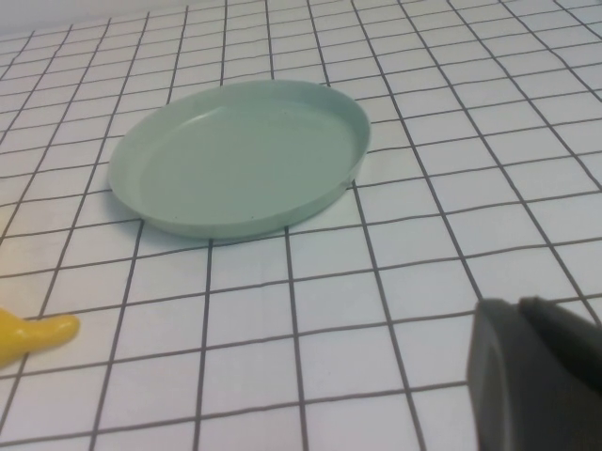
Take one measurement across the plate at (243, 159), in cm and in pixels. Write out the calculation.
True size ~ 18.6 cm
Edge pixels: (112, 189), (369, 132)
Size in pixels = sqrt((369 - 112)**2 + (189 - 132)**2) = 263 px
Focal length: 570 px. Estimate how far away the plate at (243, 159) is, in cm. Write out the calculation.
Depth = focal length * true size / size in pixels = 570 * 18.6 / 263 = 40.3 cm
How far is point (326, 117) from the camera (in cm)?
45.5
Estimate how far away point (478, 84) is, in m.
0.476
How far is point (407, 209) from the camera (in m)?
0.371
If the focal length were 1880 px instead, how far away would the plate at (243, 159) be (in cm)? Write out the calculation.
Depth = focal length * true size / size in pixels = 1880 * 18.6 / 263 = 133.0 cm
